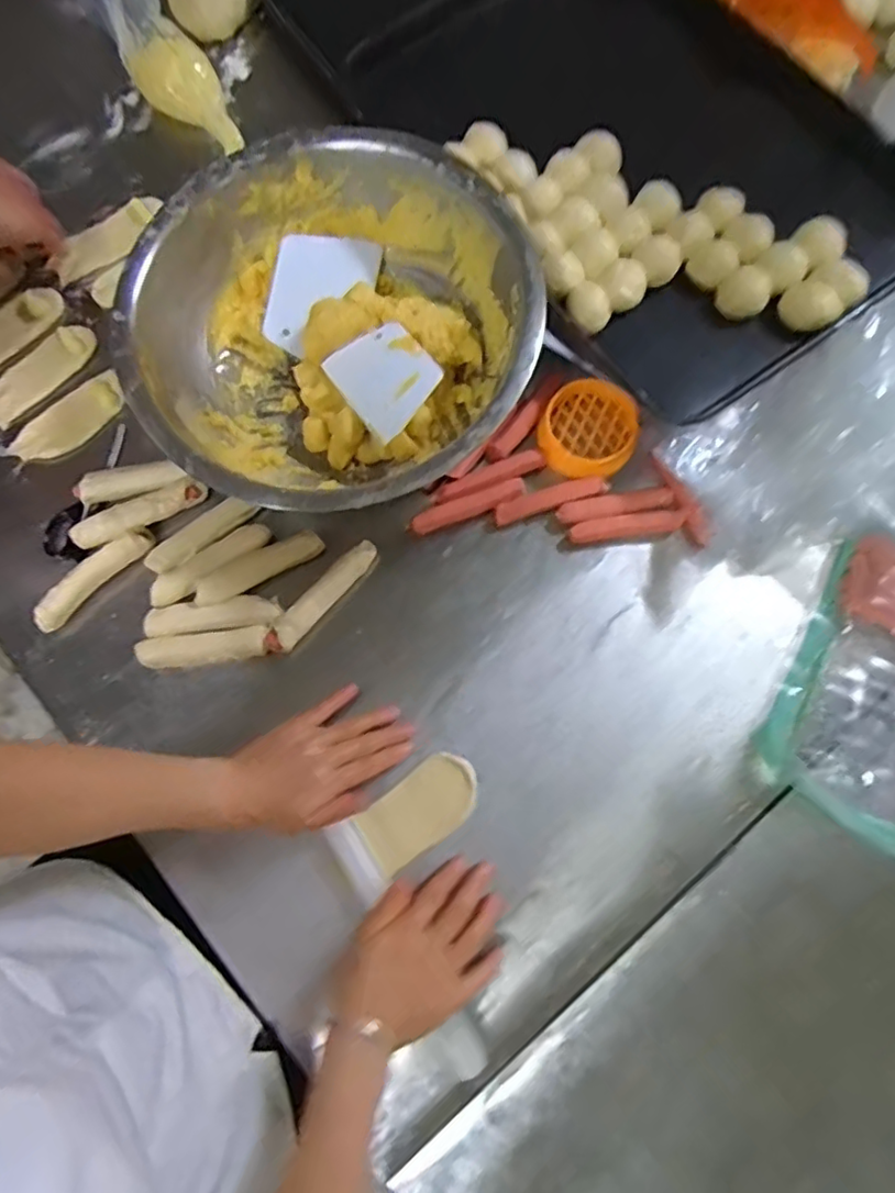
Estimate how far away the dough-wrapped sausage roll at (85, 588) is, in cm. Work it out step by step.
Endpoints: (36, 627), (145, 531)
Actual span: about 14.3 cm
Span in pixels = sqrt((145 - 36)^2 + (627 - 531)^2) = 145 px
Focal length: about 640 px
Depth = focal length * actual span / span in pixels = 640 * 14.3 / 145 = 63.1 cm
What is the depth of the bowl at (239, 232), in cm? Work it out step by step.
Endpoints: (110, 320), (545, 320)
Actual span: about 42.4 cm
Span in pixels = 545 - 110 = 435 px
Depth = focal length * actual span / span in pixels = 640 * 42.4 / 435 = 62.4 cm
